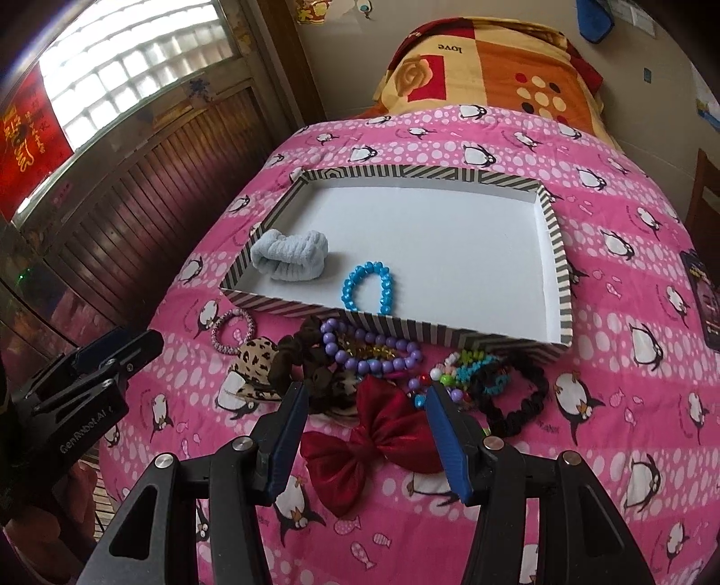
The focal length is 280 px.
In this image, the depth of the red bow at pixel (373,443) is roughly 176 mm.
The estimated depth of the white scrunchie at pixel (290,258) from the camera is 258 mm.
From the lens, the striped box at pixel (558,251) is about 206 mm away.
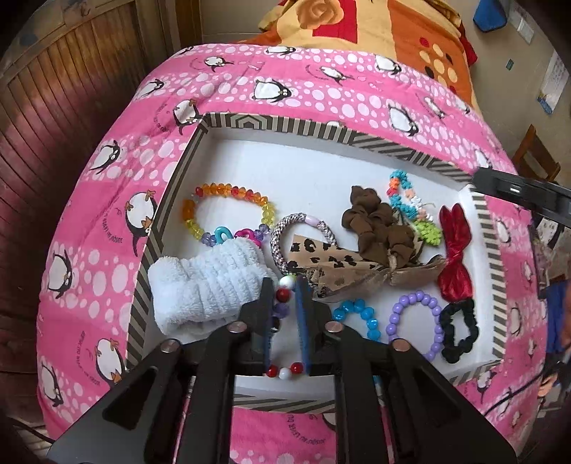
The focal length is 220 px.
In this image, the depth of the white fluffy scrunchie at pixel (211,282) is roughly 117 mm.
The estimated depth of the box at pixel (250,168) from the camera is 199 mm.
From the lens, the pink penguin blanket at pixel (321,86) is about 258 mm away.
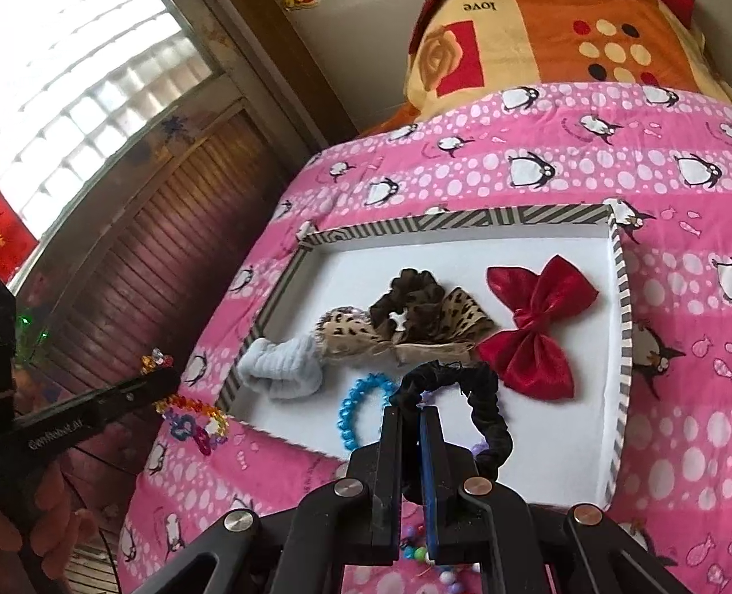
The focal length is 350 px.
In this image, the depth of the spot at pixel (630,532) is roughly 121 mm.
The estimated depth of the spot at pixel (143,147) from the camera is 477 mm.
From the lens, the spot at pixel (672,468) is about 128 mm away.
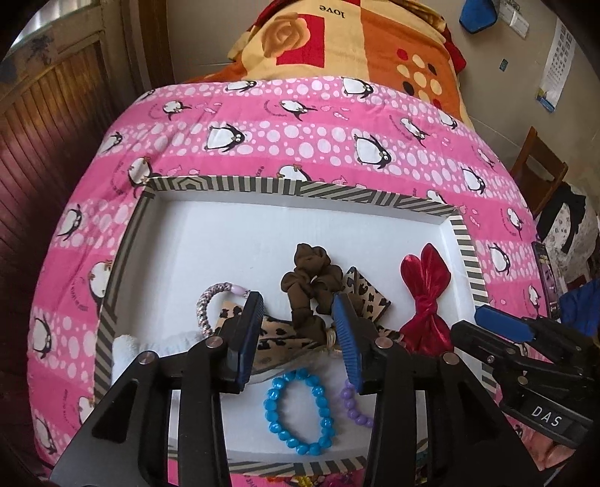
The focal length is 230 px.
In this image, the depth of the red satin bow at pixel (426,296) is roughly 174 mm.
The estimated depth of the brown scrunchie at pixel (309,277) from the camera is 169 mm.
From the lens, the spot at pixel (152,135) is about 244 mm away.
